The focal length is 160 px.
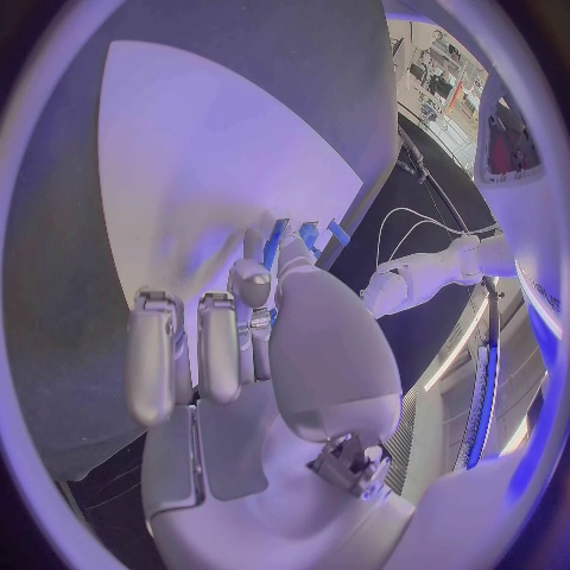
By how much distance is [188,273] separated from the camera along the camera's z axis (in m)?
0.106

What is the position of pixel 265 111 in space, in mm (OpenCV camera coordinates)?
(-8, -79, 70)

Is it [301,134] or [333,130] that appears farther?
[333,130]

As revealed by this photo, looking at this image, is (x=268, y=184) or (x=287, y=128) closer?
(x=287, y=128)

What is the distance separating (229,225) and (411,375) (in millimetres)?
1368

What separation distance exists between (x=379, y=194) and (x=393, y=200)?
68mm

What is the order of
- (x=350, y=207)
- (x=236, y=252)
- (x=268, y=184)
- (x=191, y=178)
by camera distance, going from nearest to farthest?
(x=191, y=178) < (x=268, y=184) < (x=236, y=252) < (x=350, y=207)

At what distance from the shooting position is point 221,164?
2.95 inches

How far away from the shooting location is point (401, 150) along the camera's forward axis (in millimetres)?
495

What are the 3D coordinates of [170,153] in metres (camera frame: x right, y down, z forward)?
(-0.048, -0.046, 0.052)

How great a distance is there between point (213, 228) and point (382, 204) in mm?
756

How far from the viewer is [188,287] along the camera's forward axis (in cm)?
11.4

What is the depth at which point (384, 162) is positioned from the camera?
32.9 centimetres

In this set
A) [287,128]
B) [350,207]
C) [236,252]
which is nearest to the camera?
[287,128]

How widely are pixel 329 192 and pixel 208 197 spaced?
169 millimetres

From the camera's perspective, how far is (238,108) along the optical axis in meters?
0.060

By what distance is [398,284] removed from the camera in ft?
1.093

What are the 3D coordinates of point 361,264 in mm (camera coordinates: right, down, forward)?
(396, -77, 703)

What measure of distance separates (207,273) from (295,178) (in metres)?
0.099

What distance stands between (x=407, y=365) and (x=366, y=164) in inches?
45.65

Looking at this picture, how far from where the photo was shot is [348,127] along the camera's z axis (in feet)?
0.442

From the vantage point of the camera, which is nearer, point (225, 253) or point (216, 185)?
point (216, 185)

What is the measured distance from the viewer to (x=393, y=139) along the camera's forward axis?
276mm
